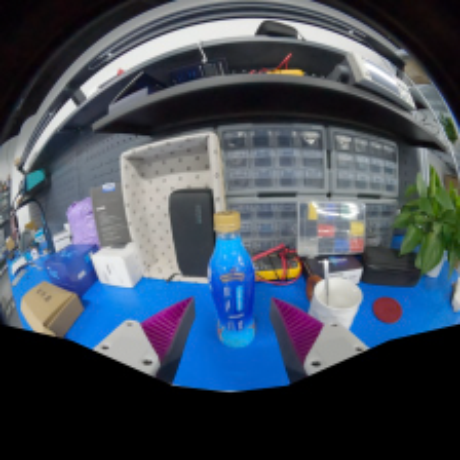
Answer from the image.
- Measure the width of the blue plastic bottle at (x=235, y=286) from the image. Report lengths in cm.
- 5.3 centimeters
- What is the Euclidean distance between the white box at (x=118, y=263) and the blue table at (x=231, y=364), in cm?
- 38.2 centimeters
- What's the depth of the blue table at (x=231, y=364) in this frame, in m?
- 0.227 meters
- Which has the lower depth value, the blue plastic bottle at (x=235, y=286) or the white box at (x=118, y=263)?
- the blue plastic bottle
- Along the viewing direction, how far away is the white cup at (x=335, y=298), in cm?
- 23.1 centimeters
